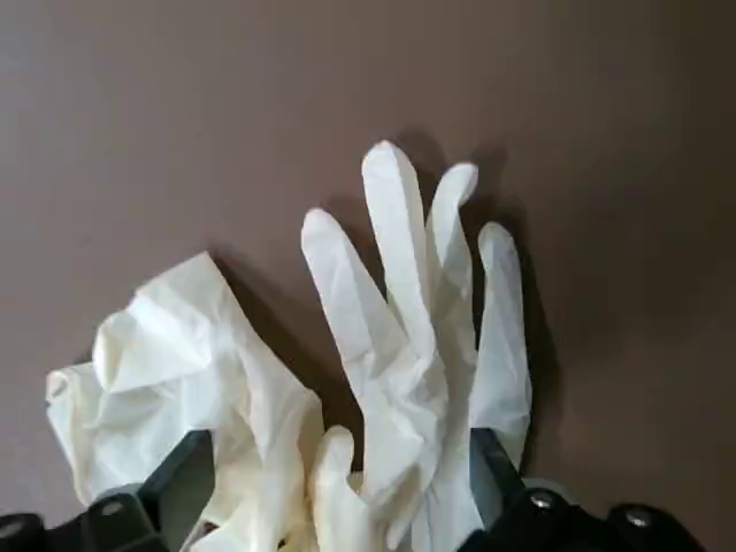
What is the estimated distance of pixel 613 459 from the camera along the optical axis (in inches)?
6.33

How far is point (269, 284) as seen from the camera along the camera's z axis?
159 millimetres

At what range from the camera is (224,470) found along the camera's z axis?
148mm

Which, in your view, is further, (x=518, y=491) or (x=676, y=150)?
(x=676, y=150)

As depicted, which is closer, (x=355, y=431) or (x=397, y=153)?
(x=397, y=153)

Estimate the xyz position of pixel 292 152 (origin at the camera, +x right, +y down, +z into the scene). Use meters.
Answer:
(-0.027, -0.044, 0.156)

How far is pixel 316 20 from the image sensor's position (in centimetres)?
15.4

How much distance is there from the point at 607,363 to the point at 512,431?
0.04m

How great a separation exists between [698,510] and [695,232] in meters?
0.10

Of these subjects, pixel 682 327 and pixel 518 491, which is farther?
pixel 682 327

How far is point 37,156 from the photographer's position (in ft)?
0.51

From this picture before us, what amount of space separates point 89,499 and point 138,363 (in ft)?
0.17

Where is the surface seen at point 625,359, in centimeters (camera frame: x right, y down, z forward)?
(9.2, 2.9, 15.9)

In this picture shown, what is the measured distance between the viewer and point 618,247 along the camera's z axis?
0.16 m

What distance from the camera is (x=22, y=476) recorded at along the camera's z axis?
163mm

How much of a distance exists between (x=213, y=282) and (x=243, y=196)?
3.2 centimetres

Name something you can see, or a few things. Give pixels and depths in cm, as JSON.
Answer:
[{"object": "gloves", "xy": [380, 392], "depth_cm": 14.4}]

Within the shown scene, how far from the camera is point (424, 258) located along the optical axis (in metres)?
0.14
